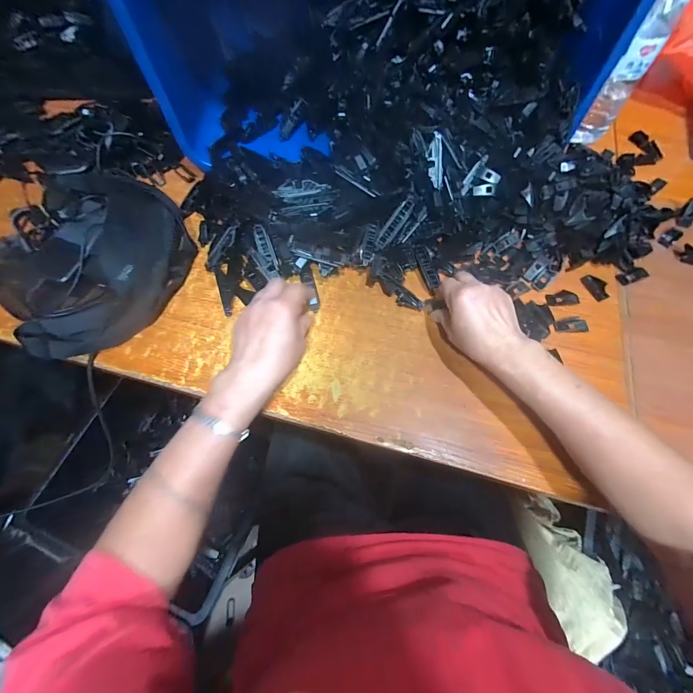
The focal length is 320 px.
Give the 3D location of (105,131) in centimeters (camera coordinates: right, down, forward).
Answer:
(-39.4, -35.1, 52.8)

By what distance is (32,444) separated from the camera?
58.1 cm

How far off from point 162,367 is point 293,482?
0.808ft

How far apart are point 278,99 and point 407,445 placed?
0.630m

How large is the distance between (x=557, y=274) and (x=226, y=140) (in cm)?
57.1

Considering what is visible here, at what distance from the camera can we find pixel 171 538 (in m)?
0.271

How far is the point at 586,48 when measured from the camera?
432 mm

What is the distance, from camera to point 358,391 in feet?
1.335

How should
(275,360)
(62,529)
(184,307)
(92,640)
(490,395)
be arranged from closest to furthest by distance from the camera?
1. (92,640)
2. (275,360)
3. (490,395)
4. (184,307)
5. (62,529)

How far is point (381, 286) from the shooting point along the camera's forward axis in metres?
0.466

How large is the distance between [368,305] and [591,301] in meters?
0.309

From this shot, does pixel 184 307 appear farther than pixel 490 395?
Yes

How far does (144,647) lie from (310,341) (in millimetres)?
315

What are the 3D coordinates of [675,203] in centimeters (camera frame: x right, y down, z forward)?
(55.0, -24.0, 54.1)

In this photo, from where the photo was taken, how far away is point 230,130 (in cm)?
56.5

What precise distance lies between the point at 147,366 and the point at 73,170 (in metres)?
0.337

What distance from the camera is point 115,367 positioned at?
0.417 metres

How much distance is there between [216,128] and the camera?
56.4 cm

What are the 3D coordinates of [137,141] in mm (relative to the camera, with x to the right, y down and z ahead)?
(-354, -347, 547)

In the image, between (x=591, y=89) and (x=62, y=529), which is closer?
(x=591, y=89)

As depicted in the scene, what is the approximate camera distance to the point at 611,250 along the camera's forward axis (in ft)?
1.526

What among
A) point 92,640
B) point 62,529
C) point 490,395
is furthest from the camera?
point 62,529
